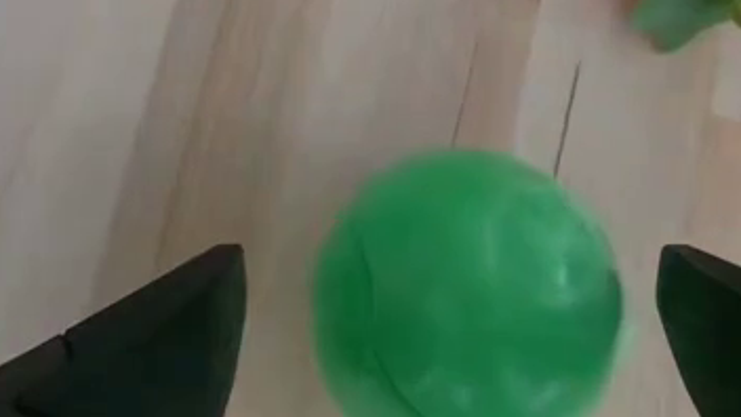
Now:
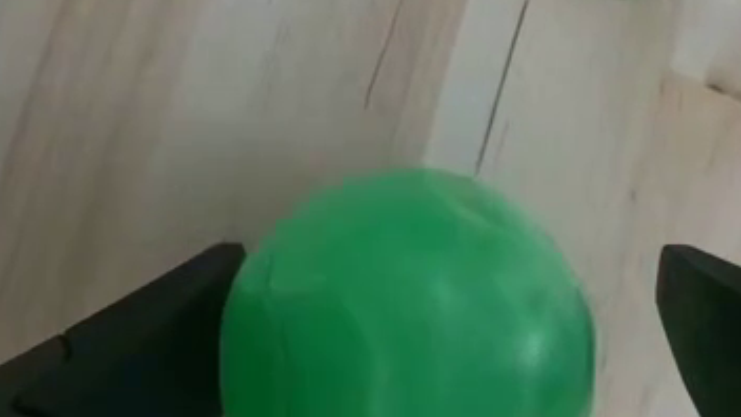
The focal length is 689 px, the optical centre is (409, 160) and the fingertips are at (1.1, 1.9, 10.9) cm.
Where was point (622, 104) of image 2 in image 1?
[670, 146]
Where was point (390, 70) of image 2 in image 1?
[469, 120]
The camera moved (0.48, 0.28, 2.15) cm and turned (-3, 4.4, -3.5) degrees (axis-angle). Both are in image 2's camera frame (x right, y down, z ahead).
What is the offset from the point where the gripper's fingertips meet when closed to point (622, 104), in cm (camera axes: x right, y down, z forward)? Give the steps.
In image 1: (670, 146)
Lens distortion: small
Corrected for the turn = (670, 146) rotated by (3, -4.4, 3.5) degrees = (613, 125)
Disparity in y = 125 - 104 = 21 px
Pixels from centre = 125 - 160 = -35 px
Depth = (focal length * move down - pixels from centre * move ahead) / disparity = (689 * 0.28 - (-35) * 2.15) / 21 = (192.92 - (-75.25)) / 21 = 268.17 / 21 = 12.8 cm
Right of the camera = (x - centre x) * depth / focal length = (622 - 409) * 12.8 / 689 = 4.0 cm
Down from the camera = (y - centre y) * depth / focal length = (104 - 160) * 12.8 / 689 = -1.0 cm
Offset = (right, down, depth) - fingertips = (4.0, -1.0, 12.8) - (1.1, 1.9, 10.9) = (2.9, -2.9, 1.9) cm
Between the fingers? no
